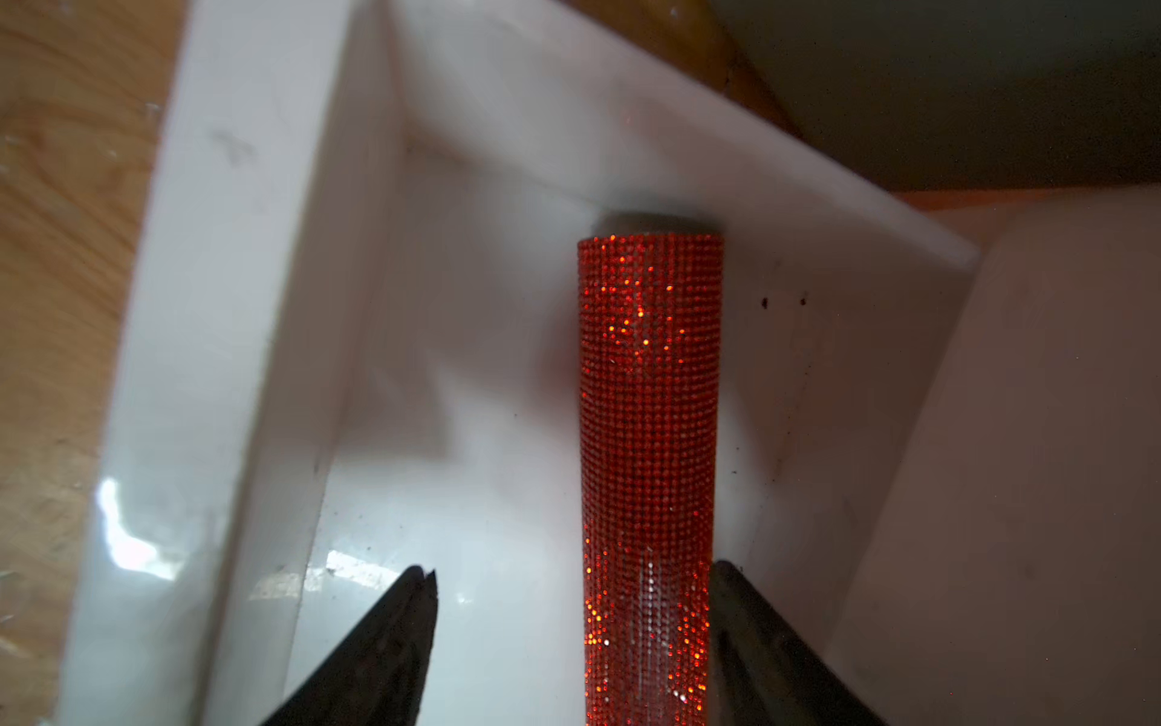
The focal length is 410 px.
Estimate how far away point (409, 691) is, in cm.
8.5
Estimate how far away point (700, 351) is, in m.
0.106
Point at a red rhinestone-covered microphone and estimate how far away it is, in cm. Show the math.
Position in the image: (650, 440)
Edges: (581, 478), (714, 478)
Span in the image = 714 − 581 = 133 px
Physical span ≈ 3.7 cm
Depth = focal length × physical span / span in the image = 410 × 3.7 / 133 = 11.4 cm
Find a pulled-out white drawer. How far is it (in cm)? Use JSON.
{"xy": [207, 313], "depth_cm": 5.5}
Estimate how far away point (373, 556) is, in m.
0.134
